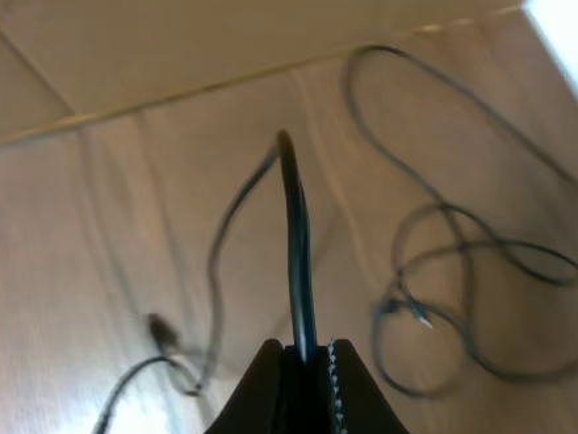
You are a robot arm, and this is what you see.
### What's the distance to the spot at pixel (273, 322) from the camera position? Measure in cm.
The spot at pixel (273, 322) sits about 44.9 cm away.

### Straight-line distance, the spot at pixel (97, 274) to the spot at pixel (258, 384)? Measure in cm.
Looks like 44.1 cm.

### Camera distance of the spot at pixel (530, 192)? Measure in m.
The camera is 0.499 m from the spot at pixel (530, 192).

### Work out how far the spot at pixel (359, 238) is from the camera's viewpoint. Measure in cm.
Depth: 47.8 cm.

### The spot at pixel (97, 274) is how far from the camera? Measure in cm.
It's roughly 46.4 cm from the lens.

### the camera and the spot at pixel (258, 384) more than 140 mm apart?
no

